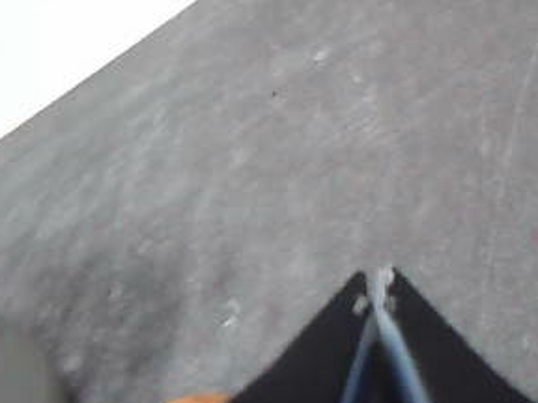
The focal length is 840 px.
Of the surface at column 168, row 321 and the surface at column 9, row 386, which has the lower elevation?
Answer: surface at column 168, row 321
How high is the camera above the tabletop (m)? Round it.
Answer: 0.20
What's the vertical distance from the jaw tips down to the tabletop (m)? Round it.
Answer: 0.12
